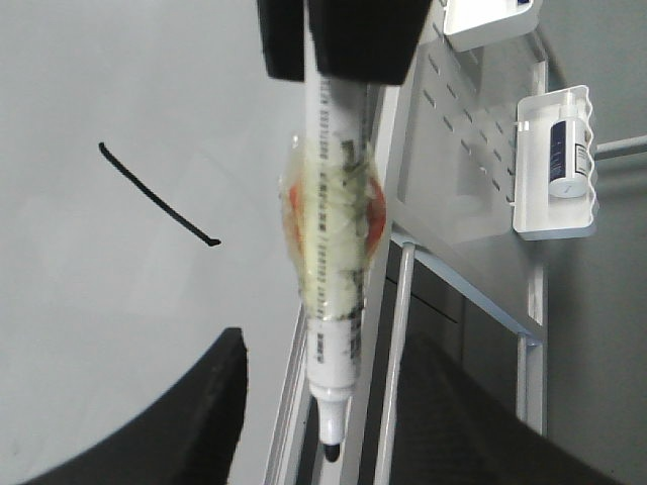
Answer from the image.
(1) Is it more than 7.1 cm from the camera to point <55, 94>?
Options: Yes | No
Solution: Yes
